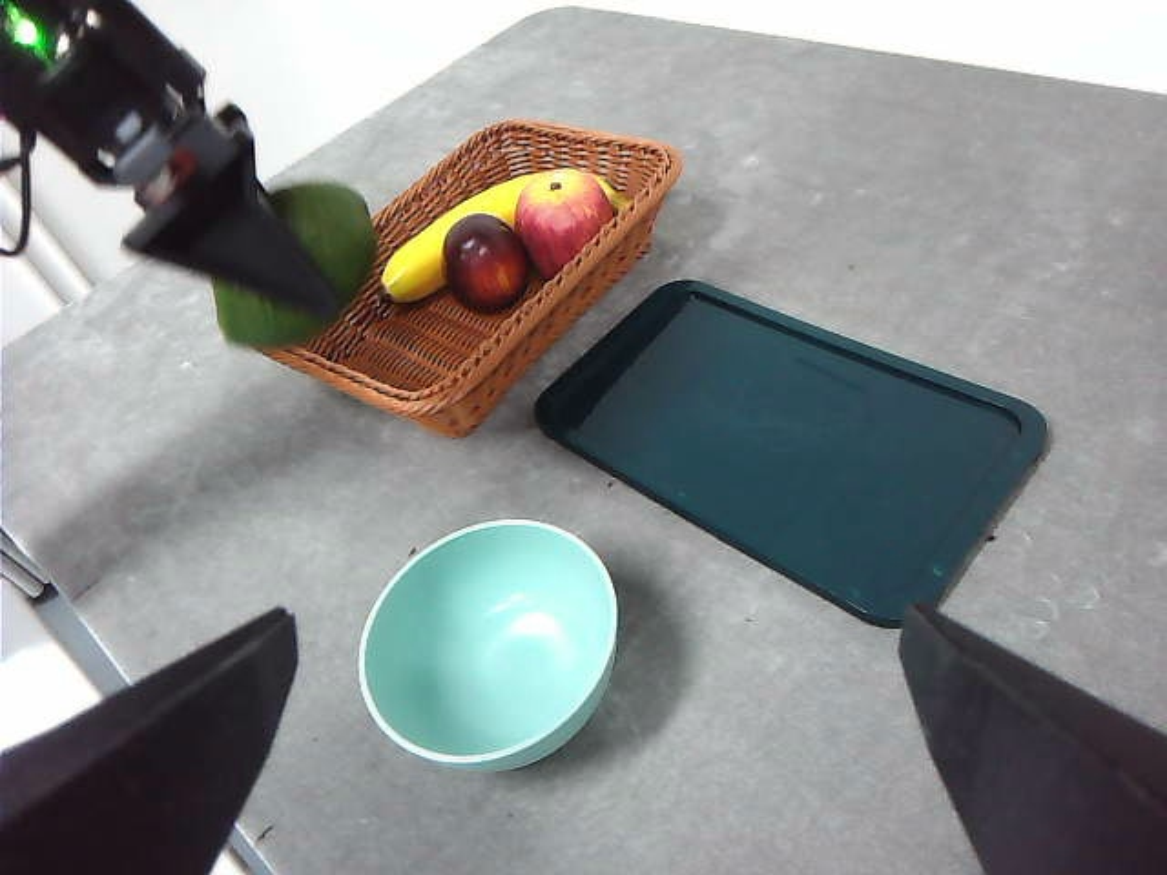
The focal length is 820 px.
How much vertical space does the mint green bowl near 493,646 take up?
As it sits, the mint green bowl near 493,646 is 5.9 cm tall.
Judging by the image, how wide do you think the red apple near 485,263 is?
The red apple near 485,263 is roughly 5.7 cm across.
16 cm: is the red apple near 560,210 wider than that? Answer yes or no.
no
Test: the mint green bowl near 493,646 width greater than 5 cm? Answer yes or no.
yes
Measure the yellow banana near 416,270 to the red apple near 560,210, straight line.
Taking depth into account, the yellow banana near 416,270 and the red apple near 560,210 are 11.7 cm apart.
